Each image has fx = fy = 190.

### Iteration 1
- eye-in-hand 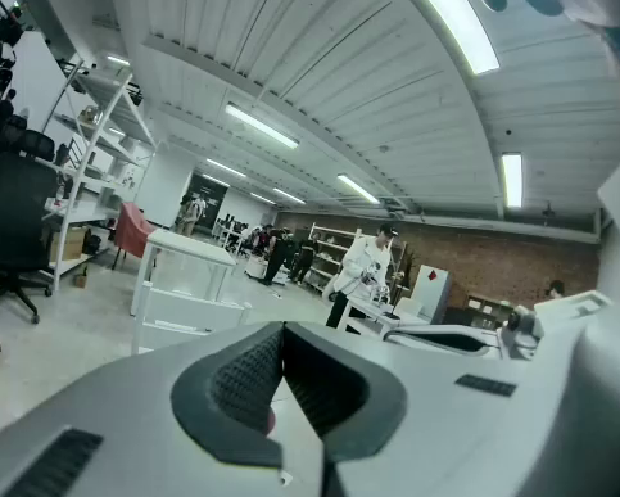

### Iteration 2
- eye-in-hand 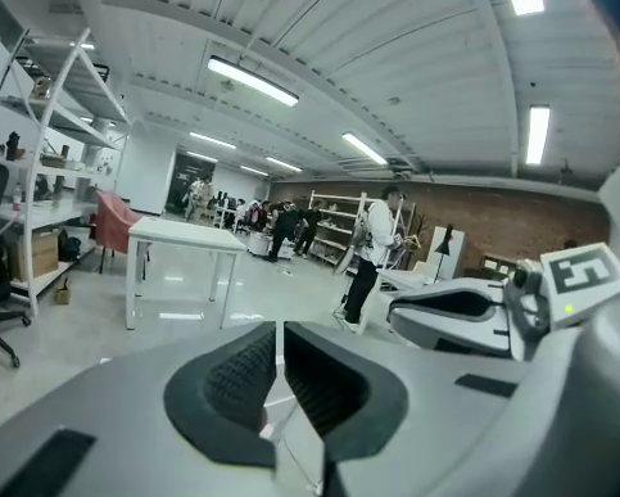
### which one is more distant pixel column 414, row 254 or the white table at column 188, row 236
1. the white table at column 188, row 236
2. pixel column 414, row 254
2

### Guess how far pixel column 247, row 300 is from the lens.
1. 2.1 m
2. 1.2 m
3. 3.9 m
1

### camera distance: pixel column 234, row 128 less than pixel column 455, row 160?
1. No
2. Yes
1

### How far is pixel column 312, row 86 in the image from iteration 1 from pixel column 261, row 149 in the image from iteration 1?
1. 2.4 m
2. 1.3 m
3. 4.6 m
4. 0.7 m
1

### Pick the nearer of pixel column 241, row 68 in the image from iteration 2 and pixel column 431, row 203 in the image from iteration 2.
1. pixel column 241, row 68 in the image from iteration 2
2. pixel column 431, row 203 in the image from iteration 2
1

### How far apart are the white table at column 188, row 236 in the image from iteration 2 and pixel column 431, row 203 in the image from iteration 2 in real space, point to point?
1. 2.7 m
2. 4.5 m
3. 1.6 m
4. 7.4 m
2

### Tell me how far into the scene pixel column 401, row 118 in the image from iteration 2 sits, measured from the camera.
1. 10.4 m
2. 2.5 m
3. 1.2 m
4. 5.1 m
2

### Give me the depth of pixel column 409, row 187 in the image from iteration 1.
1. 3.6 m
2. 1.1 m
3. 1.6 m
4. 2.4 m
1

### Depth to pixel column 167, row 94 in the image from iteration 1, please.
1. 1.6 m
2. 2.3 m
2

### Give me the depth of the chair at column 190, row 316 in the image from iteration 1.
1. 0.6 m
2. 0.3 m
1

